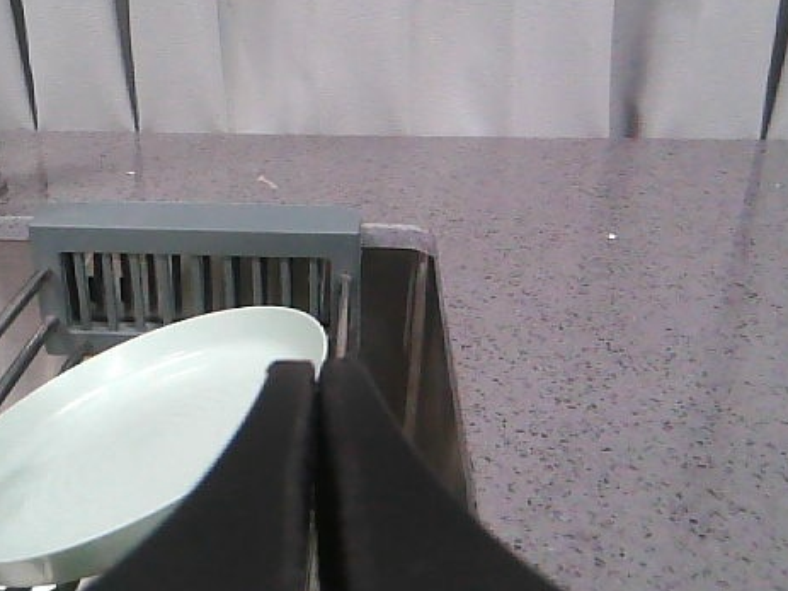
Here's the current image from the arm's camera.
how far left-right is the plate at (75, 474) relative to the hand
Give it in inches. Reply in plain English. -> The arm's lateral step to align the jaws with the plate at (75, 474) is 4 in left.
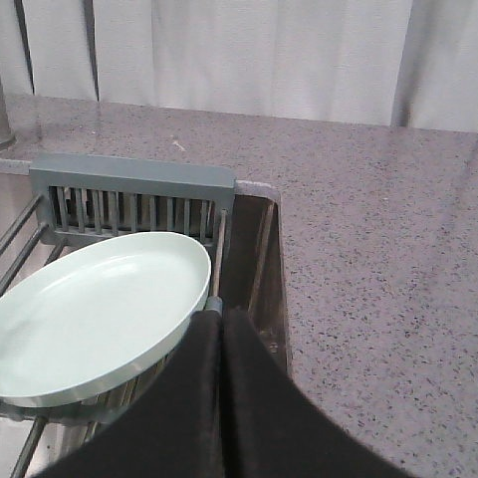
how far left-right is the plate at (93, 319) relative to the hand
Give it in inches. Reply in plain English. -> The arm's lateral step to align the jaws with the plate at (93, 319) is 4 in left.
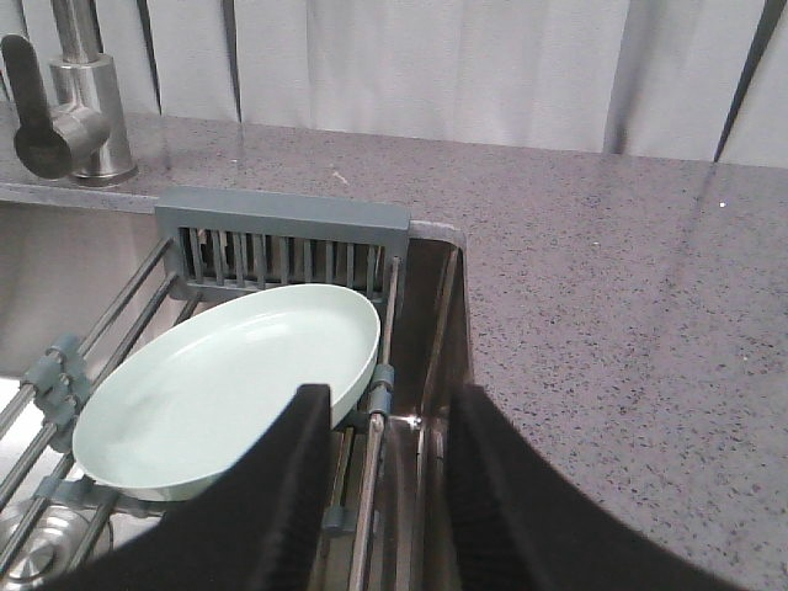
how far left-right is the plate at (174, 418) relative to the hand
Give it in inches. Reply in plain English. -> The arm's lateral step to align the jaws with the plate at (174, 418) is 5 in left.
